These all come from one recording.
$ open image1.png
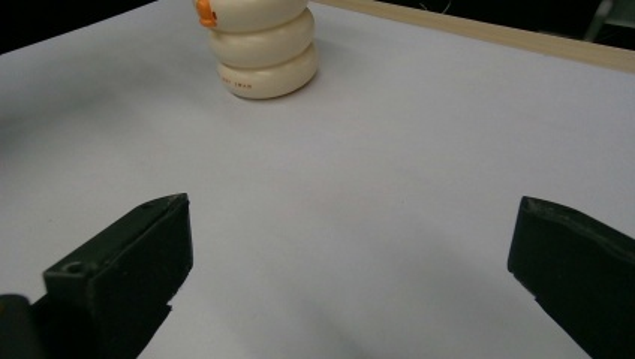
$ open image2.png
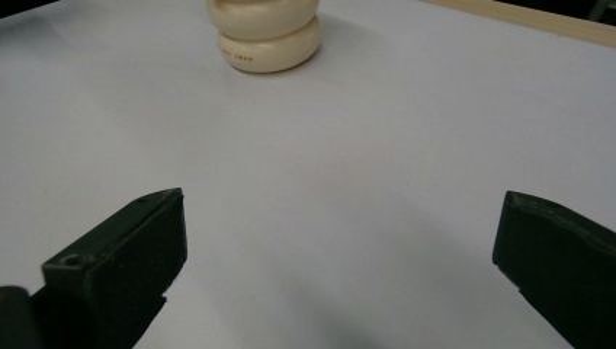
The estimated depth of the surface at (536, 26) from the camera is 34.9 cm.
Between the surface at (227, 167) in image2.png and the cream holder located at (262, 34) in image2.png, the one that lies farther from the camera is the cream holder located at (262, 34) in image2.png.
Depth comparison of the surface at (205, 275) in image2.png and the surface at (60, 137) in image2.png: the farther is the surface at (60, 137) in image2.png.
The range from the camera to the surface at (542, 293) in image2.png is 7.4 cm.
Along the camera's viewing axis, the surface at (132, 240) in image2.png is 6.4 cm out.
